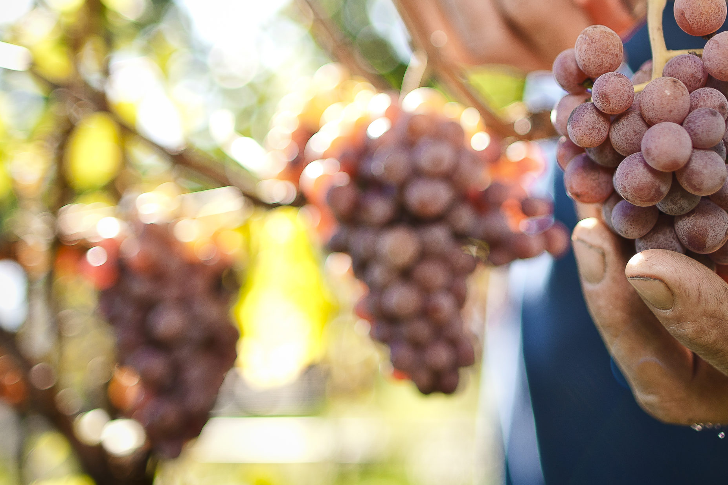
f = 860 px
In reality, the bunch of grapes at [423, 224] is 11 cm wide.
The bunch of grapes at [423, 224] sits 42 cm from the camera.
